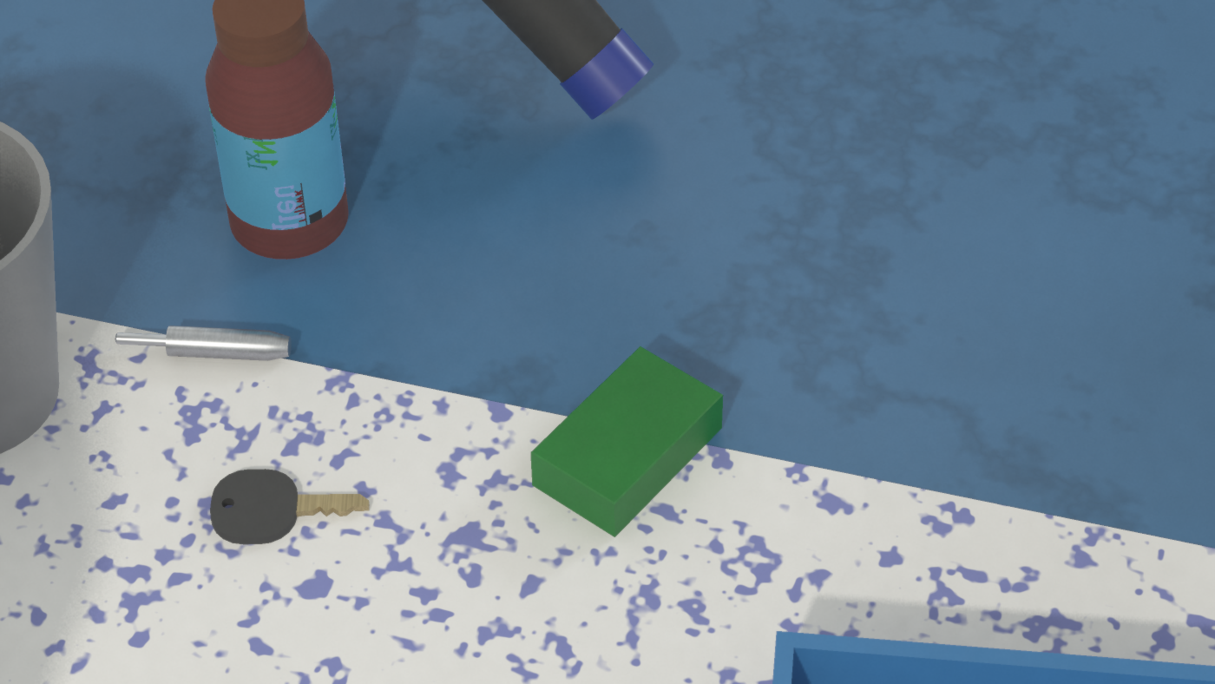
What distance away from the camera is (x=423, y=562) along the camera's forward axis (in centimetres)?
83.6

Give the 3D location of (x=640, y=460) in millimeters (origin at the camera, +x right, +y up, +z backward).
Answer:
(11, -38, -839)

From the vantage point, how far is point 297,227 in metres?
0.913

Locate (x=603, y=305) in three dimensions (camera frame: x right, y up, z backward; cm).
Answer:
(-0.1, 1.3, -90.8)

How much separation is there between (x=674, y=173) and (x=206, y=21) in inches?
7.66

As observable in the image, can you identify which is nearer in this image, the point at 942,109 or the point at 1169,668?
the point at 1169,668

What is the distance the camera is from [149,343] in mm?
890

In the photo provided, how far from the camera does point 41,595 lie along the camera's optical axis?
0.829 meters

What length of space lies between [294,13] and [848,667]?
0.913ft

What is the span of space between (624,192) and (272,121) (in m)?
0.137

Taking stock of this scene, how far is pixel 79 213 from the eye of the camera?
939 mm

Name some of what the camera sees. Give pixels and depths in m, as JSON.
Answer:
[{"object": "block", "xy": [627, 441], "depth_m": 0.844}, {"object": "plug", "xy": [214, 343], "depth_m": 0.885}]

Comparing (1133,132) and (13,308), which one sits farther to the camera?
(1133,132)

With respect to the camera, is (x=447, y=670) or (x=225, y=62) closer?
(x=447, y=670)

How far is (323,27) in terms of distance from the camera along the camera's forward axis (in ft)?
3.287

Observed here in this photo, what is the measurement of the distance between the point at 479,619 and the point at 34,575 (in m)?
0.142

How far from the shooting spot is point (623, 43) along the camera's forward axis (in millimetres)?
939

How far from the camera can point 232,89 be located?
2.856 feet
